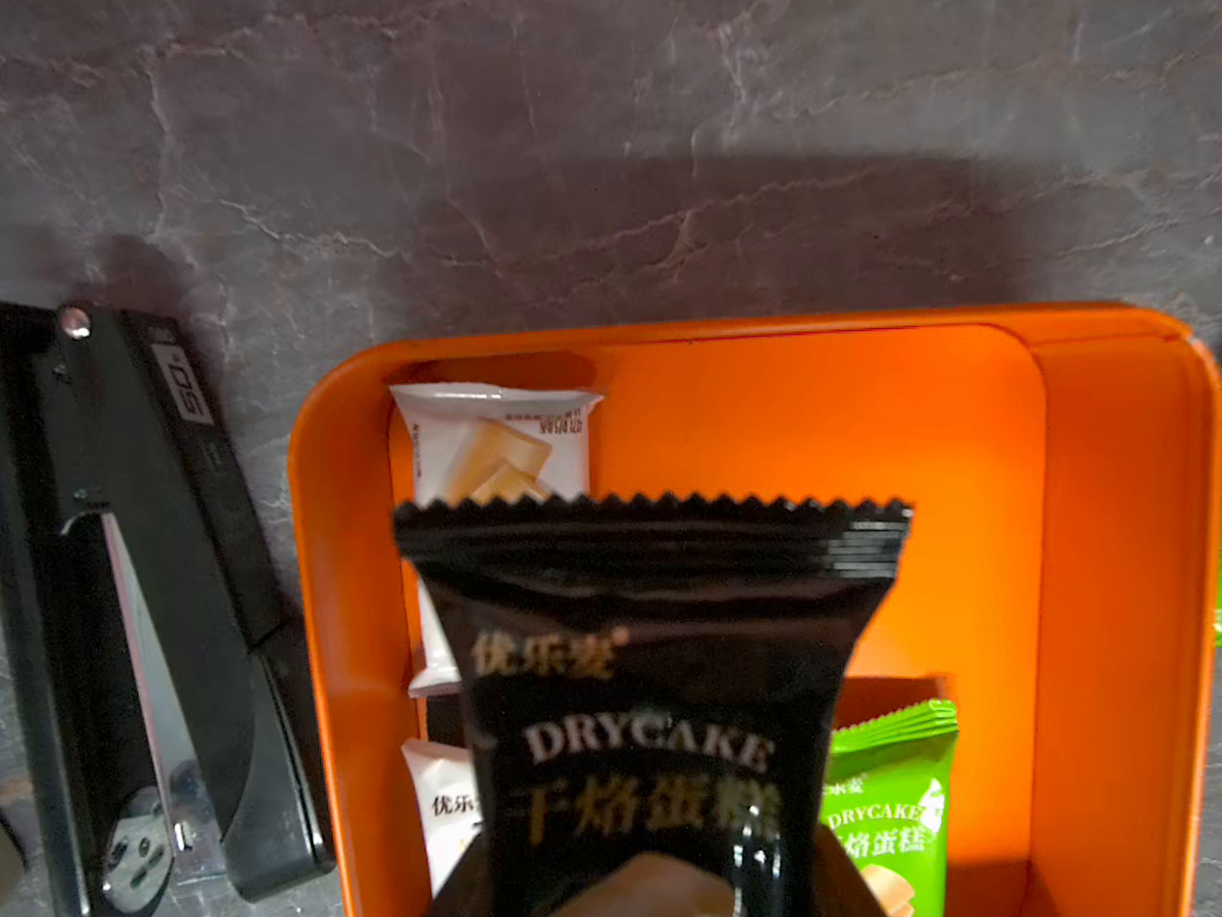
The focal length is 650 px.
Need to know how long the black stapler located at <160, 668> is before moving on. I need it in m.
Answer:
approximately 0.135 m
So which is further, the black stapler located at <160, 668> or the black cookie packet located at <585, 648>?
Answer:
the black stapler
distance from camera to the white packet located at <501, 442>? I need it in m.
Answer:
approximately 0.163 m
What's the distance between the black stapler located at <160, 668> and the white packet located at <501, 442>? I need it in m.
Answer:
approximately 0.100 m
